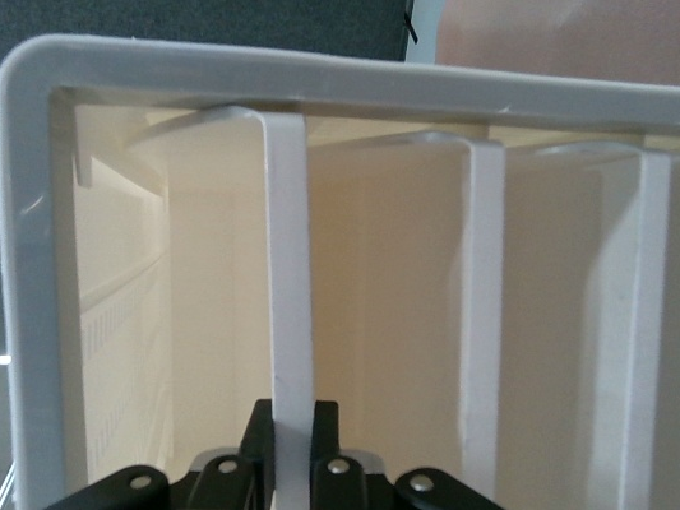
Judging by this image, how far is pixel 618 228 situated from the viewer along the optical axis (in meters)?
0.190

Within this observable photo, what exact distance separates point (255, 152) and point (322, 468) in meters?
0.103

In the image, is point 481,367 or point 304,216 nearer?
point 304,216

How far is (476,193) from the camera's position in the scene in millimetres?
159

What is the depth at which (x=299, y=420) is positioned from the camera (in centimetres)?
13.8

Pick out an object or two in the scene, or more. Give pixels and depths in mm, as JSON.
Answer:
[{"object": "top drawer", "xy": [287, 268], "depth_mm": 135}]

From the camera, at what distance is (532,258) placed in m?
0.214

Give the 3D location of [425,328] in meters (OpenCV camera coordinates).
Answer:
(0.031, 0.027, 0.183)

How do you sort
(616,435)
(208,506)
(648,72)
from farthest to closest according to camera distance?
(648,72)
(616,435)
(208,506)

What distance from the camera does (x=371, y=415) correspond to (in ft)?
0.724

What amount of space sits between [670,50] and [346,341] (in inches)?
9.43

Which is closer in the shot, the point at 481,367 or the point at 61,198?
the point at 61,198

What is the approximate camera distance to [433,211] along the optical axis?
17.4 centimetres

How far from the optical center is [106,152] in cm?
16.7

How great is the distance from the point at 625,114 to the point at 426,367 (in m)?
0.109

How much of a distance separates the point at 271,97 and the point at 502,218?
82 millimetres

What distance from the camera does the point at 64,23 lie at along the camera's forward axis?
2096mm

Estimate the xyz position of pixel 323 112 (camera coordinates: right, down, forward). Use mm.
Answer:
(-5, -41, 144)
